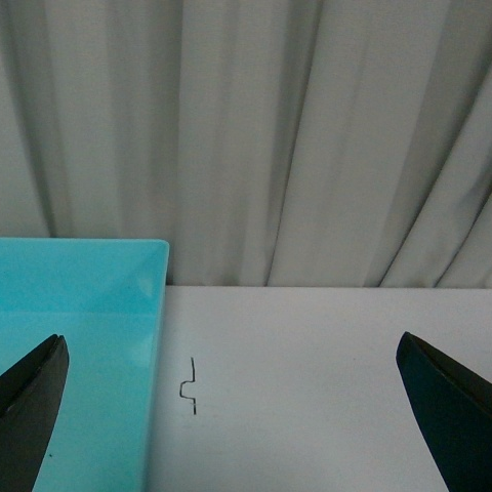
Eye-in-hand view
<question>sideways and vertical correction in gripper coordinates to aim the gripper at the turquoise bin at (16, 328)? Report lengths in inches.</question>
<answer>left: 8.2 in, down: 9.6 in</answer>
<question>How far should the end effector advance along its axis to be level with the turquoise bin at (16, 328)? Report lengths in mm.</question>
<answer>287 mm</answer>
